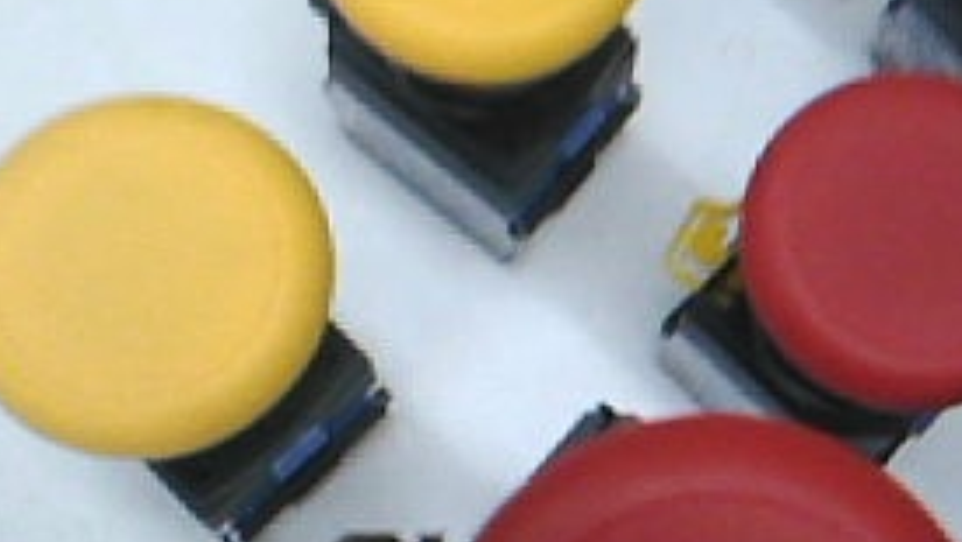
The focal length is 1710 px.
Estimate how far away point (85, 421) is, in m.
0.17
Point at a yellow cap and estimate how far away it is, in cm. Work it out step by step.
Position in the image: (145, 264)
Endpoints: (124, 451), (163, 100)
Apparent size = √((163 - 124)² + (451 - 100)²) = 353 px
Physical size ≈ 3.7 cm
Depth = focal length · physical size / apparent size = 1710 · 3.7 / 353 = 17.9 cm
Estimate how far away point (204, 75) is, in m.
0.26
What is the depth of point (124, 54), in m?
0.26
